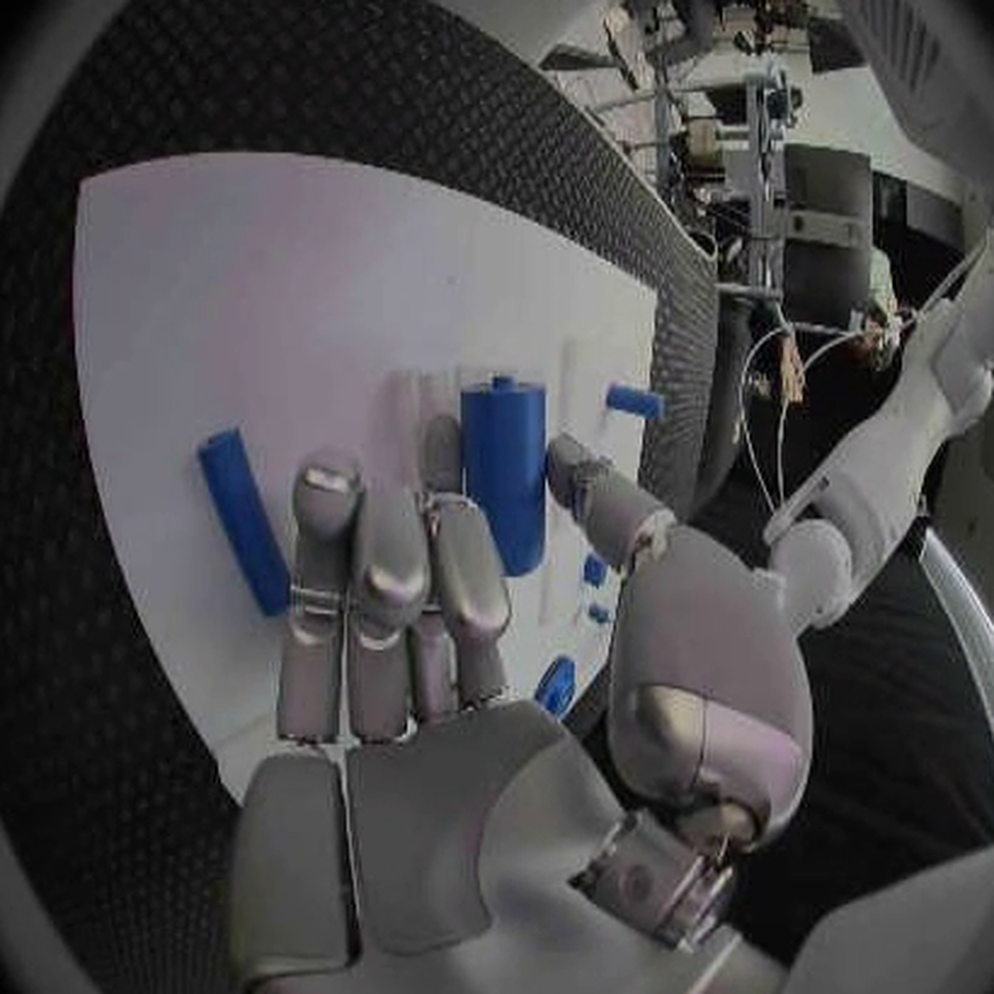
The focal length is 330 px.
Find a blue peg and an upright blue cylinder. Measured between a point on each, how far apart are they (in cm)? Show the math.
Blue peg: at (246, 520), depth ≈ 7.9 cm
Upright blue cylinder: at (500, 471), depth ≈ 12.5 cm
Gap across the image ≈ 7.8 cm
Depth gap = 12.5 - 7.9 = 4.6 cm
Total distance = √(gap across the image² + depth gap²) = √(7.8² + 4.6²) = 9.1 cm
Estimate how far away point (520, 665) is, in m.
0.247
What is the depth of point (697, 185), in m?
0.840
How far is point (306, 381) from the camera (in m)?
0.095
